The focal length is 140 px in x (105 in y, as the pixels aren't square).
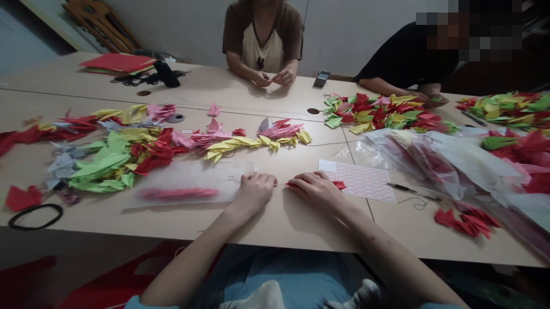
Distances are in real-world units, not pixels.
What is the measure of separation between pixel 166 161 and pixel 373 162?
0.599 meters

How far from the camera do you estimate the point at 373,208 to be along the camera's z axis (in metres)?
0.334

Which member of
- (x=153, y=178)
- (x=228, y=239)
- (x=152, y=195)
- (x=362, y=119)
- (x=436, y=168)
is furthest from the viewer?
(x=362, y=119)

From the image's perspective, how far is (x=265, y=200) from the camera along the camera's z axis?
0.883 ft

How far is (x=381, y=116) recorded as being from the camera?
1.726 feet

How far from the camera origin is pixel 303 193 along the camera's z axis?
31.2 centimetres

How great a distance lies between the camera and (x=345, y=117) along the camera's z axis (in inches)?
20.20

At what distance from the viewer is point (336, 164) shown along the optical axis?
40.8 cm

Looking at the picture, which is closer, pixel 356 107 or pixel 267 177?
pixel 267 177

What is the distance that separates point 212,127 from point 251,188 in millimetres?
306

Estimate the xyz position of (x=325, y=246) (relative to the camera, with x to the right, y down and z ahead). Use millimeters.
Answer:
(110, 243, 271)

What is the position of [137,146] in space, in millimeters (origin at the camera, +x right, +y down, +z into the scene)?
(-341, -30, 347)

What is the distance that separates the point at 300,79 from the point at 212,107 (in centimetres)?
59.3

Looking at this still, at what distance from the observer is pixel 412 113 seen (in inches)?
20.95

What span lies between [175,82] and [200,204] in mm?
698

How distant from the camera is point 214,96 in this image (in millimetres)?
587

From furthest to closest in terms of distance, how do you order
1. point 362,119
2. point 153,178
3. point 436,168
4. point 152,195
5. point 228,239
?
point 362,119, point 436,168, point 153,178, point 152,195, point 228,239

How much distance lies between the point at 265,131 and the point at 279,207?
11.67 inches

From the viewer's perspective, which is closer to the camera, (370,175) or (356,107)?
(370,175)

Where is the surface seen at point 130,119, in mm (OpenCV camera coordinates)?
(-456, -153, 440)

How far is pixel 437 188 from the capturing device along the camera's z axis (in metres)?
0.378

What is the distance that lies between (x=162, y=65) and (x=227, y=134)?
0.477 m
